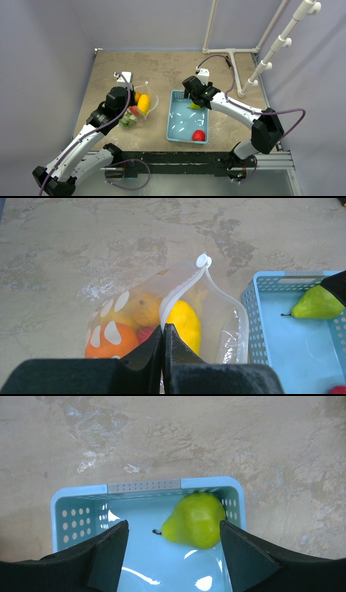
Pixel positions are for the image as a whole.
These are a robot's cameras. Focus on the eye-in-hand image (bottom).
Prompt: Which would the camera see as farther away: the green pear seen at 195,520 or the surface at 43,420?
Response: the surface at 43,420

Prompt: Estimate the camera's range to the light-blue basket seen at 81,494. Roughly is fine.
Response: 7 inches

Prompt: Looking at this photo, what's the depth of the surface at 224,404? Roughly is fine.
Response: 11 inches

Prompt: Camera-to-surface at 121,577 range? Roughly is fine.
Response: 11 inches

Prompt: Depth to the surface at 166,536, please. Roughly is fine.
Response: 10 inches

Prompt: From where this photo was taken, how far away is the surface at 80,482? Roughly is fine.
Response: 11 inches

